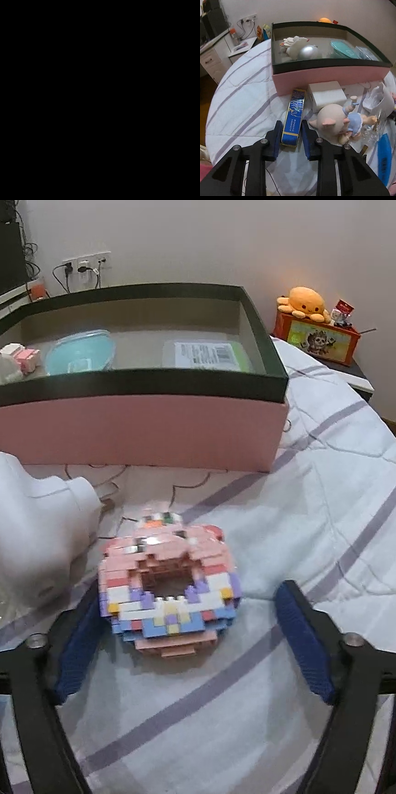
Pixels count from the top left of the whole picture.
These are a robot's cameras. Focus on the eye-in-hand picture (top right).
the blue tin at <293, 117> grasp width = 20 millimeters
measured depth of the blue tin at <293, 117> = 112 millimeters
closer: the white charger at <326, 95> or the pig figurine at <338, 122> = the pig figurine
